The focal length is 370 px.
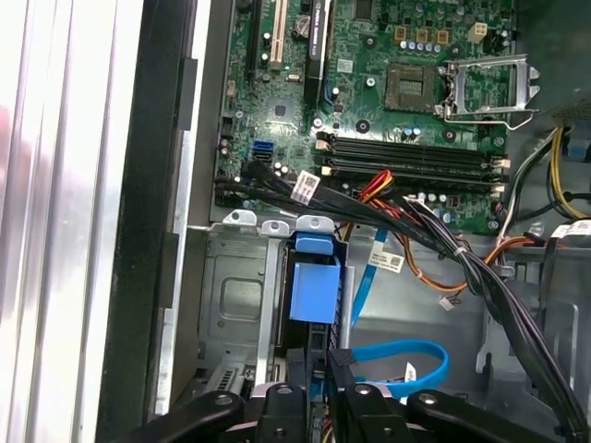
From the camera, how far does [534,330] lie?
0.215 metres

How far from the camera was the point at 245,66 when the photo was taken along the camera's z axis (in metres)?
0.309

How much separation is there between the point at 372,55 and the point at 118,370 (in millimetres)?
299

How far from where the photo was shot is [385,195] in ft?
0.886

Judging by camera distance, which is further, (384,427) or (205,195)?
(205,195)

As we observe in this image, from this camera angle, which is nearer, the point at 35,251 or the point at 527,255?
the point at 527,255

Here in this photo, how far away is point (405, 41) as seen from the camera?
0.313 m

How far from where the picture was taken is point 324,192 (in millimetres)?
234

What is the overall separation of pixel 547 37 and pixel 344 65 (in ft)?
0.516

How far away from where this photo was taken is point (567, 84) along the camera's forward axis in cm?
25.7

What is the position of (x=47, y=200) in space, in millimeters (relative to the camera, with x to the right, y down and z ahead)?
(-218, -22, 323)

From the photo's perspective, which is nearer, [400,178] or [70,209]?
[400,178]

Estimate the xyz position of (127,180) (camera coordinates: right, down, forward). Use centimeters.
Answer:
(-6.7, -1.8, 14.9)

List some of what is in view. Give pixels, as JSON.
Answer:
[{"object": "flat blue wire", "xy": [408, 347]}]

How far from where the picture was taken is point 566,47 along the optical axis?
0.858 feet

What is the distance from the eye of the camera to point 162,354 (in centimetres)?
15.3

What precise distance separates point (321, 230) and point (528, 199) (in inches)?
9.75

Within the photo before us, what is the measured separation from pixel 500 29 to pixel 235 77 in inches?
9.20
